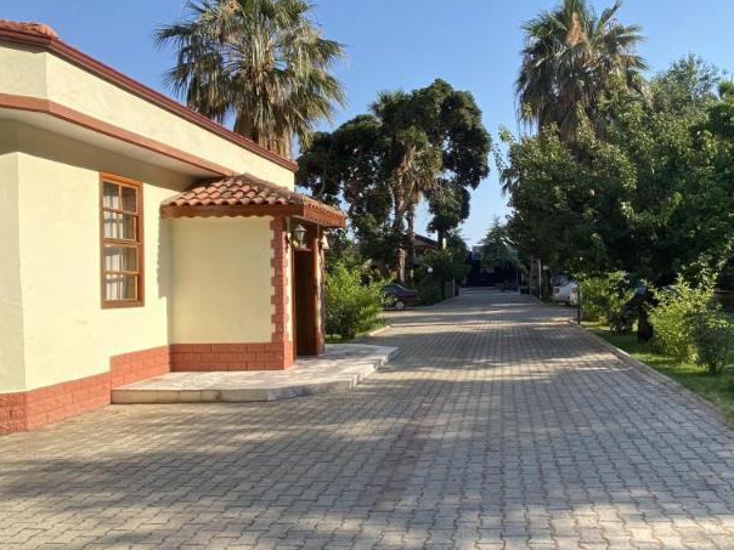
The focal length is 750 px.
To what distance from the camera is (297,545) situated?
4.91 metres

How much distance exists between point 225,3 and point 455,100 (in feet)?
75.0

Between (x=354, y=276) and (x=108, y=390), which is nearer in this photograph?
(x=108, y=390)

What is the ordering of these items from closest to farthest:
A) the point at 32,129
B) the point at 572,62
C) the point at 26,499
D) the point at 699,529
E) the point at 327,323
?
1. the point at 699,529
2. the point at 26,499
3. the point at 32,129
4. the point at 327,323
5. the point at 572,62

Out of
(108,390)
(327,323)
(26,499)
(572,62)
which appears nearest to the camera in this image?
(26,499)

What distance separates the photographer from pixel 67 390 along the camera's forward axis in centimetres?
986

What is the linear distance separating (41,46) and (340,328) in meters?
12.3

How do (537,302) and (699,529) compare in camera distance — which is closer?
(699,529)

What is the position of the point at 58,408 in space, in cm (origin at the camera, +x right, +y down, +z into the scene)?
(-367, 162, 970)

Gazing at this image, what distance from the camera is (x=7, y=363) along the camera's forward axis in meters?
8.97

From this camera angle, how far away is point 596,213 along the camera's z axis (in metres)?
16.6

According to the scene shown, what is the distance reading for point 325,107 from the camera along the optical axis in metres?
20.5

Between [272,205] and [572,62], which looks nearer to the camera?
[272,205]

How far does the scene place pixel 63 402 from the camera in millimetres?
9798

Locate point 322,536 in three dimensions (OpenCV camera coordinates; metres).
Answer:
(-0.27, 1.73, 5.07)

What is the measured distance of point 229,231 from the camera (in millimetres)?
12701

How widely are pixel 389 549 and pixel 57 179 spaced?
22.7 ft

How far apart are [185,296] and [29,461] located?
5.38m

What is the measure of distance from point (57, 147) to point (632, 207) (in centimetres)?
1116

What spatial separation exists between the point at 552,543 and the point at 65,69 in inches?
298

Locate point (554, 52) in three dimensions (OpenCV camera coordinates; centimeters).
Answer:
(728, -859, 2826)

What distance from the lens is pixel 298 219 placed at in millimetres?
13301

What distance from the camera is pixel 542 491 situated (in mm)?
5907
